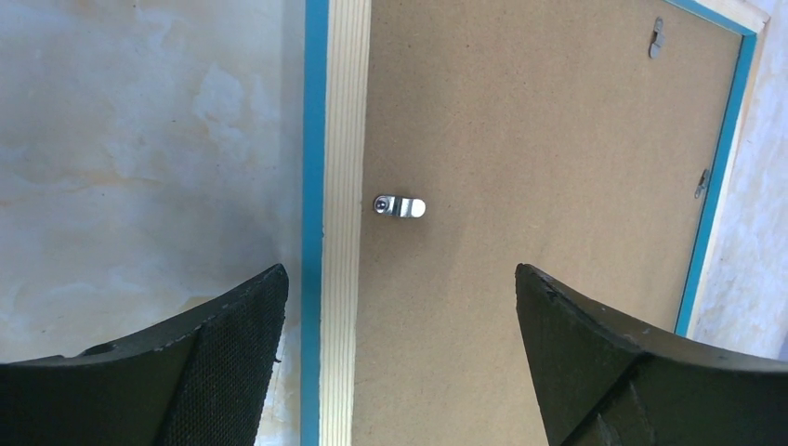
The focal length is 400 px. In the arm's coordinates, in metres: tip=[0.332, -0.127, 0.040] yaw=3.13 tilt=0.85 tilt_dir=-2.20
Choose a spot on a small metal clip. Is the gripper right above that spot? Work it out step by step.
Small metal clip: at (398, 206)
Going straight down, the gripper lands at: (371, 260)
Offset right in the picture: about 0.012 m
Offset up in the picture: about 0.022 m
Picture right, in the arm's axes = (cos(yaw), sin(yaw)) = (cos(3.13), sin(3.13)) = (-1.000, 0.012)
Picture up, in the arm's axes = (-sin(yaw), cos(yaw)) = (-0.012, -1.000)
Move = offset right * picture right + offset up * picture up = 0.012 * (-1.000, 0.012) + 0.022 * (-0.012, -1.000) = (-0.012, -0.022) m
New position = tip + move = (0.332, -0.127) + (-0.012, -0.022) = (0.320, -0.149) m
Distance to move = sqrt((-0.012)^2 + (-0.022)^2) = 0.025 m
Lined up (within 0.02 m)? 0.025 >= 0.02, so no
